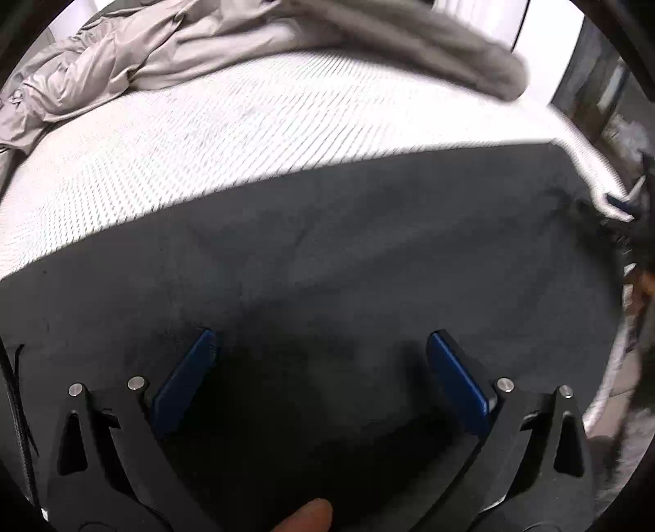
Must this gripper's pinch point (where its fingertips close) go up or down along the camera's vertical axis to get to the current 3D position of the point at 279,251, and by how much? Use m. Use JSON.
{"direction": "up", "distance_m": 0.045}

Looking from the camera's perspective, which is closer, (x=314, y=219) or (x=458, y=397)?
(x=458, y=397)

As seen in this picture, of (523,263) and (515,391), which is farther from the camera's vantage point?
(523,263)

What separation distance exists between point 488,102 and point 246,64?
0.54 m

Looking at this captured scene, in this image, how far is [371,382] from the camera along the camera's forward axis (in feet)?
0.39

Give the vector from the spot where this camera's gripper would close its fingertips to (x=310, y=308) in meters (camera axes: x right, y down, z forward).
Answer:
(-0.005, -0.013, 0.007)

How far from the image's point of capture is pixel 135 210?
176 millimetres

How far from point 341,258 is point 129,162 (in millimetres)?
275

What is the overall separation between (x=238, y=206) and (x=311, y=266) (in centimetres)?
7.3

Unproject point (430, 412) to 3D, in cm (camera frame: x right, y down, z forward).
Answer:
(5.9, 7.7, 11.0)

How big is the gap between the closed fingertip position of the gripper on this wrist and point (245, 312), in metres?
0.04

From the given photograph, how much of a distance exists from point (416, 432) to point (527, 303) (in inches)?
5.25

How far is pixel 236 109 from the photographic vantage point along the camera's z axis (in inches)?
10.88

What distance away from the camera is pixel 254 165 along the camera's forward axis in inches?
8.24

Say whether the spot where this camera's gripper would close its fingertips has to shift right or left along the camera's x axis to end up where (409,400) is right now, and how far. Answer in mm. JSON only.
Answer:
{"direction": "right", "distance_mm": 47}

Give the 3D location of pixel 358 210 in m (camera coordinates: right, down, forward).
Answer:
(0.027, -0.041, 0.176)

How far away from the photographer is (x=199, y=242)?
0.516ft

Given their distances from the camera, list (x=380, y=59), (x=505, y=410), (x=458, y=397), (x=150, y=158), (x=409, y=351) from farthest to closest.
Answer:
(x=380, y=59) > (x=150, y=158) > (x=409, y=351) > (x=458, y=397) > (x=505, y=410)

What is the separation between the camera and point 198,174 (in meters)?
0.20

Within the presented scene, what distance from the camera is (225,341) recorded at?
0.406 feet

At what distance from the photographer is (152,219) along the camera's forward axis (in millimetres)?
168

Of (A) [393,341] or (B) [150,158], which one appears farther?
(B) [150,158]

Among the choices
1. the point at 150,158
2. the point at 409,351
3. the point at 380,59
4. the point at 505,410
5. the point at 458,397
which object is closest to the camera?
the point at 505,410

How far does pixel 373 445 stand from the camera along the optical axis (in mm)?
101

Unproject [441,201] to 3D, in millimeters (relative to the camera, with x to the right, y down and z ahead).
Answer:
(101, -56, 190)

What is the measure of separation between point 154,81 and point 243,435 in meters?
0.63

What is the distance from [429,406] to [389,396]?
24mm
